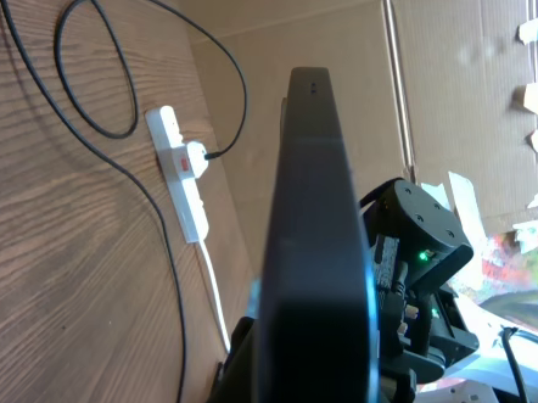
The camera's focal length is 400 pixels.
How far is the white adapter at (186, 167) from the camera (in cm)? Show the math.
Physical size ≈ 20.4 cm
Endpoints: (166, 106), (207, 232)
Size in pixels = √((207 - 166)² + (232 - 106)²) = 133 px
Depth = focal length × physical size / size in pixels = 400 × 20.4 / 133 = 61.4 cm
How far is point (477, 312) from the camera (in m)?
0.343
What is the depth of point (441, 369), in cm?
28.1
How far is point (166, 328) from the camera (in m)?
0.481
